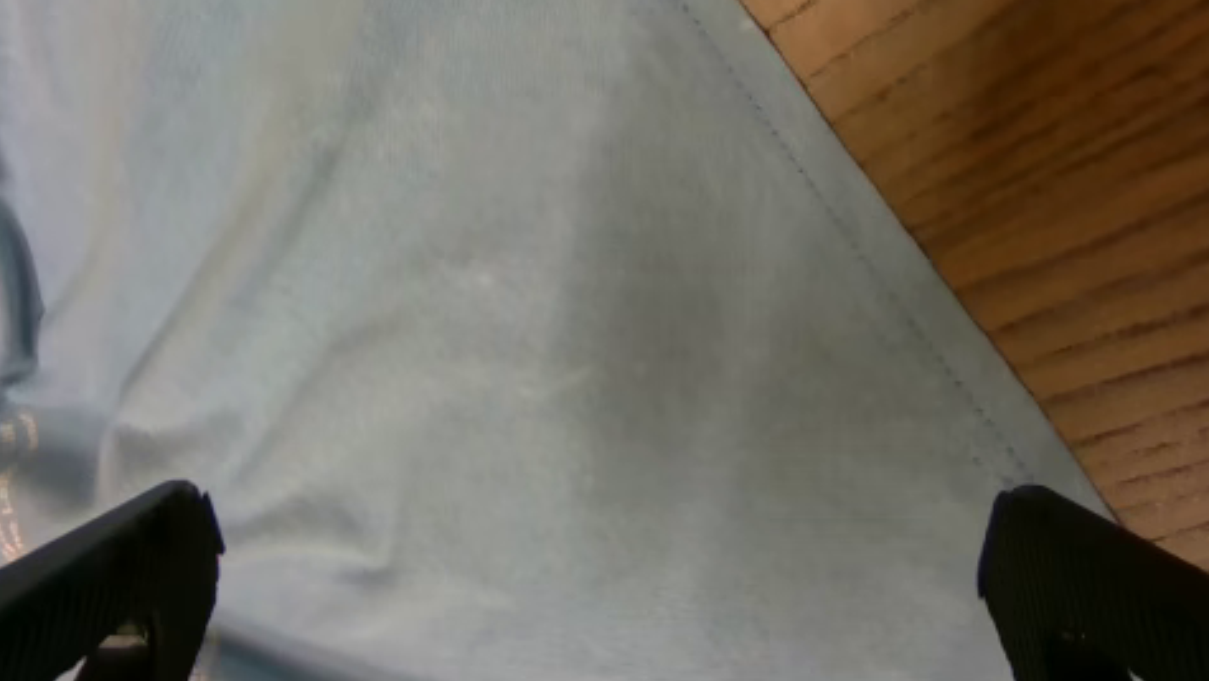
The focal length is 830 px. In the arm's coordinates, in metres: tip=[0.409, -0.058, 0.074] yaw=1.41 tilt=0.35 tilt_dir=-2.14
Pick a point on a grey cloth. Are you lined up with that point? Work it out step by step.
Grey cloth: at (379, 229)
Where the gripper would land: (729, 287)
Error right in the picture ≈ -0.083 m
Error up in the picture ≈ 0.004 m
Picture right, in the arm's axes = (cos(yaw), sin(yaw)) = (cos(1.41), sin(1.41)) = (0.160, 0.987)
Picture up, in the arm's axes = (-sin(yaw), cos(yaw)) = (-0.987, 0.160)
Move = error right × picture right + error up × picture up = -0.083 × (0.160, 0.987) + 0.004 × (-0.987, 0.160) = (-0.017, -0.081) m
Target = tip + move = (0.409, -0.058) + (-0.017, -0.081) = (0.392, -0.139) m
Distance to move = √((-0.017)² + (-0.081)²) = 0.083 m
Lined up (within 0.02 m)? 0.083 ≥ 0.02, so no
